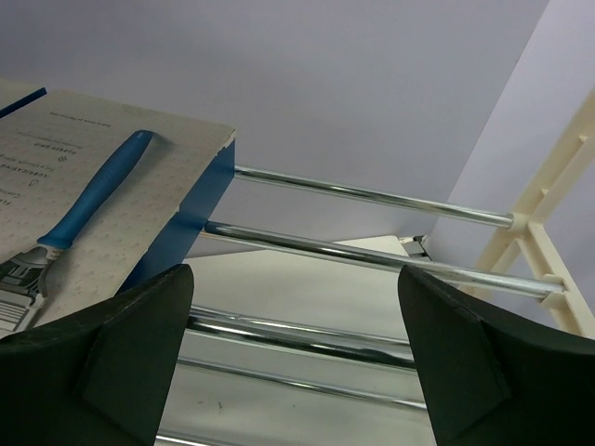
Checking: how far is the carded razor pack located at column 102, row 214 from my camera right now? 14.2 centimeters
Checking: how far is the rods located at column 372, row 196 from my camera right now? 23.3 centimeters
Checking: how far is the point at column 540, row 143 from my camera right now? 35.4 centimeters
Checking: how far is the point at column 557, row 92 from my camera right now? 33.5 centimeters
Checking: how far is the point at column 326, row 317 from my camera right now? 38.2 centimeters
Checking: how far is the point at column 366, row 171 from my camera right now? 43.5 centimeters
